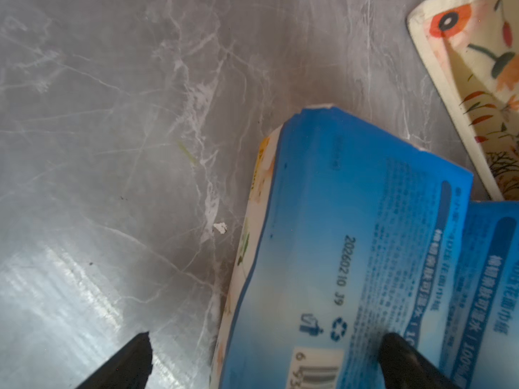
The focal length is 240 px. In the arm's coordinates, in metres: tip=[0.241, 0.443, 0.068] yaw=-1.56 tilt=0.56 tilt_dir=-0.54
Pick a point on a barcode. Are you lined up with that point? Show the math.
Barcode: at (315, 364)
Going straight down, the gripper lands at: (268, 348)
Gap right in the image ~ 0.008 m
Gap up in the image ~ 0.006 m (measured parallel to the ground, though from here the point appears below the landing spot)
Image right, in the arm's axes = (cos(yaw), sin(yaw)) = (cos(-1.56), sin(-1.56)) = (0.011, -1.000)
Image up, in the arm's axes = (-sin(yaw), cos(yaw)) = (1.000, 0.011)
Move = gap right * image right + gap up * image up = 0.008 * (0.011, -1.000) + 0.006 * (1.000, 0.011) = (0.006, -0.008) m
Target = tip + move = (0.241, 0.443) + (0.006, -0.008) = (0.247, 0.435) m
Distance to move = sqrt(0.006**2 + (-0.008)**2) = 0.010 m
Lined up (within 0.02 m)? 0.010 < 0.02, so yes
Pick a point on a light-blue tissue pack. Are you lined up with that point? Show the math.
Light-blue tissue pack: at (349, 249)
Going straight down, the gripper lands at: (268, 348)
Gap right in the image ~ 0.020 m
Gap up in the image ~ 0.039 m
Image right, in the arm's axes = (cos(yaw), sin(yaw)) = (cos(-1.56), sin(-1.56)) = (0.011, -1.000)
Image up, in the arm's axes = (-sin(yaw), cos(yaw)) = (1.000, 0.011)
Move = gap right * image right + gap up * image up = 0.020 * (0.011, -1.000) + 0.039 * (1.000, 0.011) = (0.039, -0.020) m
Target = tip + move = (0.241, 0.443) + (0.039, -0.020) = (0.280, 0.423) m
Distance to move = sqrt(0.039**2 + (-0.020)**2) = 0.044 m
Lined up (within 0.02 m)? 0.044 >= 0.02, so no
